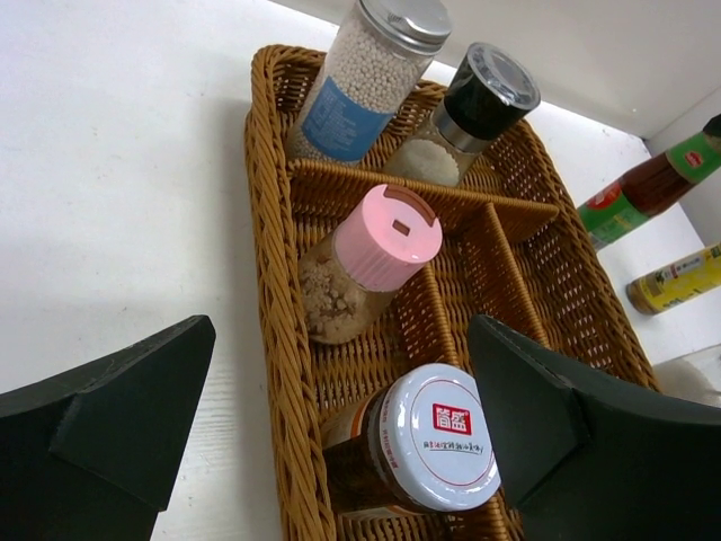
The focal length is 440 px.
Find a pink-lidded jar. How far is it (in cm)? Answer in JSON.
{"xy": [354, 271], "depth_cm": 22.6}
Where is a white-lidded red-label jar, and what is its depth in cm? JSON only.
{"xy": [409, 451], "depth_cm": 17.8}
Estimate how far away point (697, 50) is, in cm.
63.6
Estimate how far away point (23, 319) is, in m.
0.231
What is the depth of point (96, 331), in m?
0.244
